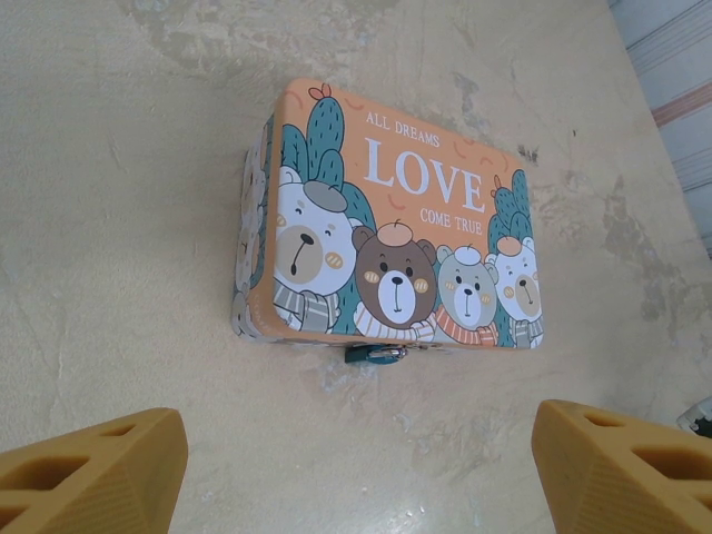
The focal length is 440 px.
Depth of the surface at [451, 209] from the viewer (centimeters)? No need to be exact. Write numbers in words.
twenty-five centimetres

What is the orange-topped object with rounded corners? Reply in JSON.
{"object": "box"}

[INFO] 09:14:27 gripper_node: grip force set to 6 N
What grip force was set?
The grip force was set to 6 N.

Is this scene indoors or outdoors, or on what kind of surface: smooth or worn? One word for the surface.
Worn

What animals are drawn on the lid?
Four cartoon bears are drawn along the lid.

